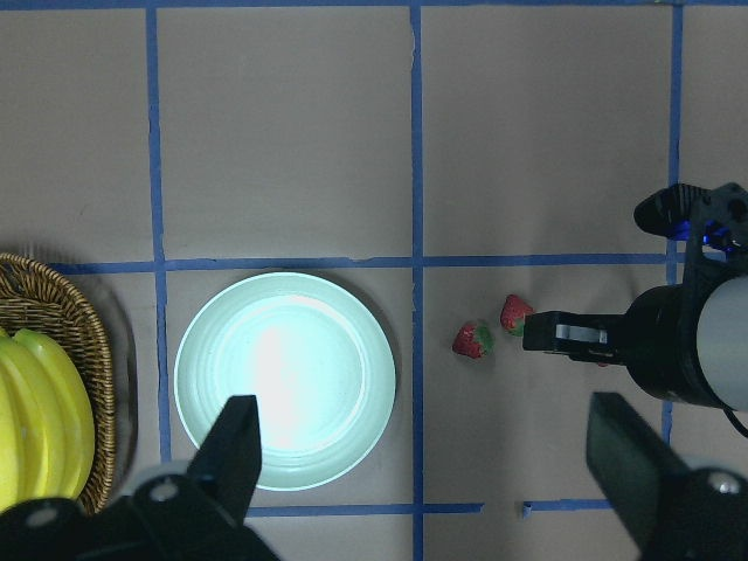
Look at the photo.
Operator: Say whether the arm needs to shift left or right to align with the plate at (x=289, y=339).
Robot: Confirmed: left.
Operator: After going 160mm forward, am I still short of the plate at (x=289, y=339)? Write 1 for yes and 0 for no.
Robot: 1
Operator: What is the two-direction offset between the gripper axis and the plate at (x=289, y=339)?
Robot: You'd move 106mm left and 88mm down.
